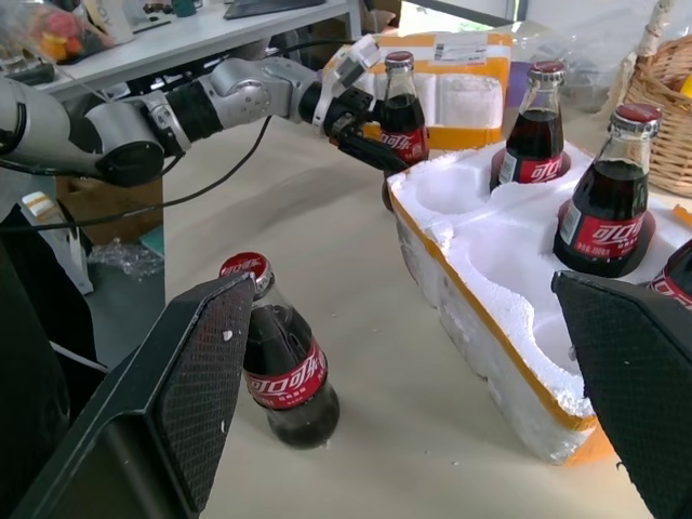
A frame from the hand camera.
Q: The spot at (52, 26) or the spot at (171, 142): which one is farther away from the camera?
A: the spot at (52, 26)
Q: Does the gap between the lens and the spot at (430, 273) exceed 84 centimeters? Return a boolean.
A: false
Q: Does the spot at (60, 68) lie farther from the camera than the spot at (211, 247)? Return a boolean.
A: true
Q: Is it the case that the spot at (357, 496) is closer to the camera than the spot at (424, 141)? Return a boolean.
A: true
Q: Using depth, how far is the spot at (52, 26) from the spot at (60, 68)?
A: roughly 11.3 centimeters
